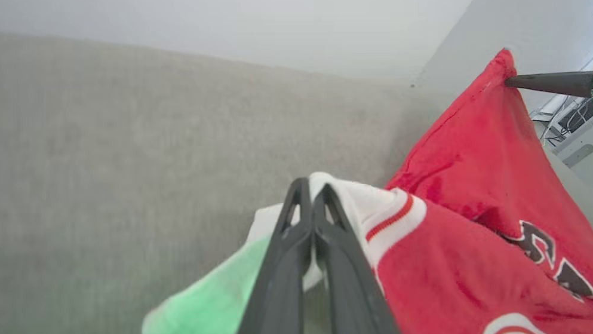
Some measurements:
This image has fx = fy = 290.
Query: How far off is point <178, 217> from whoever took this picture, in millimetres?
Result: 176 millimetres.
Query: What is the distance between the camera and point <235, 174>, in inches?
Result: 8.3 inches.
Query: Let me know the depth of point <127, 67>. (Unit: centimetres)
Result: 25.5 centimetres.
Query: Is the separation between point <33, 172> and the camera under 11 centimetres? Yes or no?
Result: No.
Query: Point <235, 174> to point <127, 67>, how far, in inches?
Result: 5.7 inches.
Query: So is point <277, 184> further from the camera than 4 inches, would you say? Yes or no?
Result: Yes.
